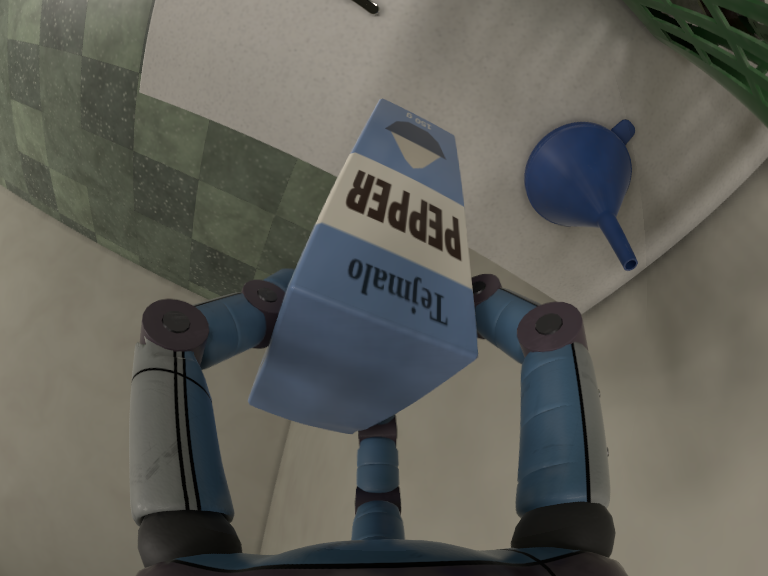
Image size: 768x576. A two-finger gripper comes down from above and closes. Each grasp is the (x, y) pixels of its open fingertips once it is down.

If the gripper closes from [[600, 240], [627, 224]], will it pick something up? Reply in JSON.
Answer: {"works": true}

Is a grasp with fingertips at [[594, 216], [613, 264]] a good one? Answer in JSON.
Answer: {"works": true}

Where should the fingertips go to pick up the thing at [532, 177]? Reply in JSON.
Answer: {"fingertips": [[583, 240], [640, 212]]}

